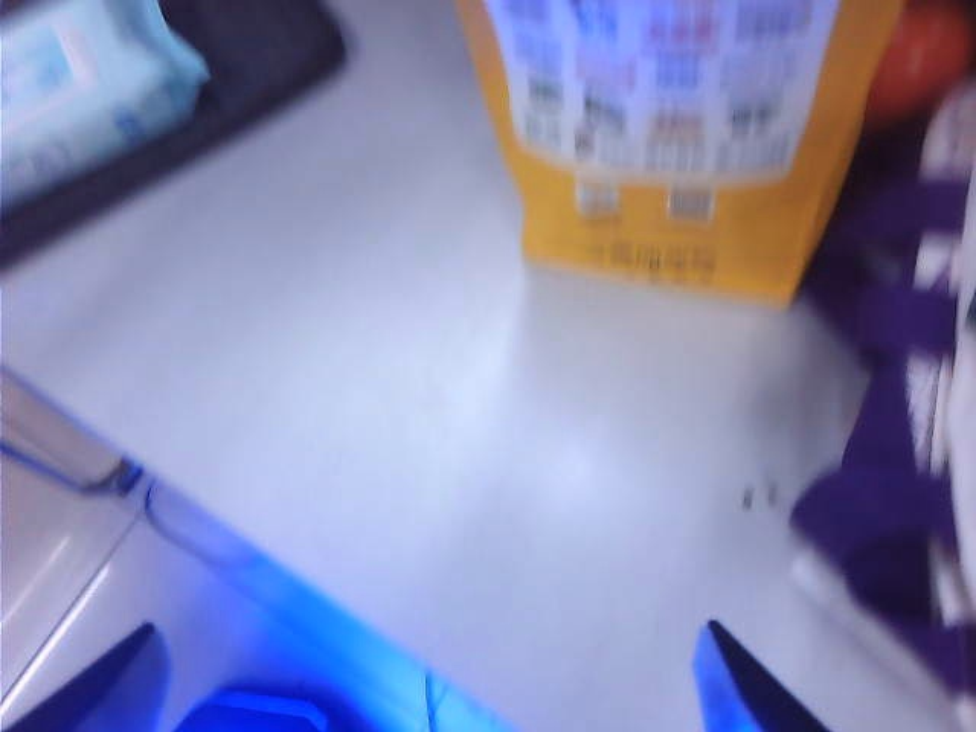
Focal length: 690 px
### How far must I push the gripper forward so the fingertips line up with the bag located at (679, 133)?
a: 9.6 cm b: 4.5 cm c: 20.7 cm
c

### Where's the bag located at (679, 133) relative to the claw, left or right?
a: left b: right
b

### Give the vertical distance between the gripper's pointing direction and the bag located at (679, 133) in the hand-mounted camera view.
1.9 cm up

